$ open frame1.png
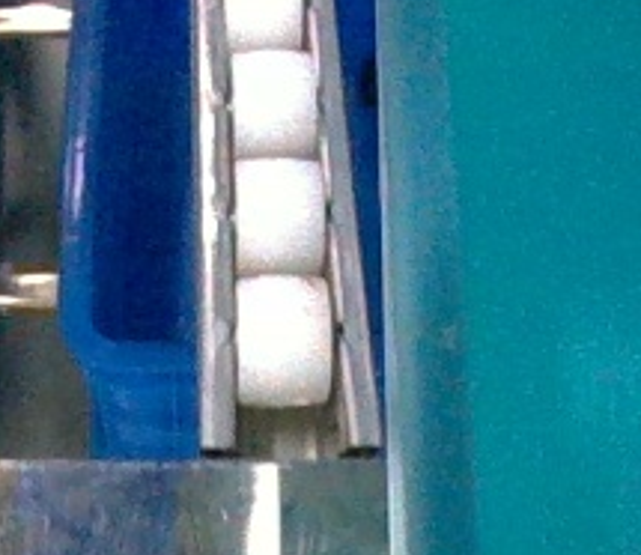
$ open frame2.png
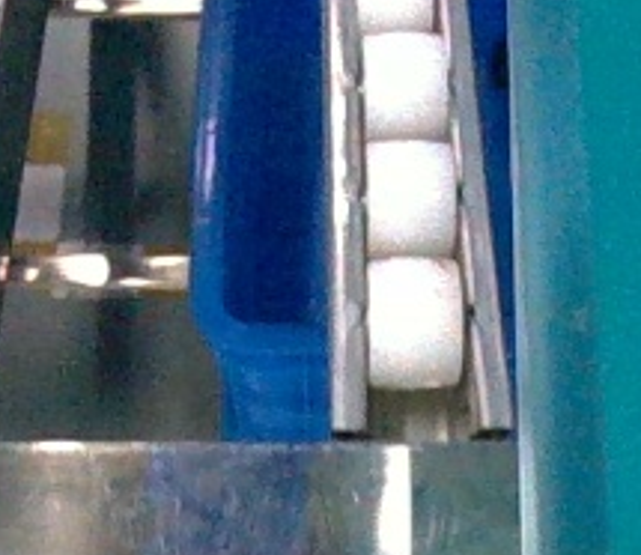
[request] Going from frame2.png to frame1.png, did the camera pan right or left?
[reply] right
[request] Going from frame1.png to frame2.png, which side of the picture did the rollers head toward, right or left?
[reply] right
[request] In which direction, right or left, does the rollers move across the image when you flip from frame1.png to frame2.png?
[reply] right
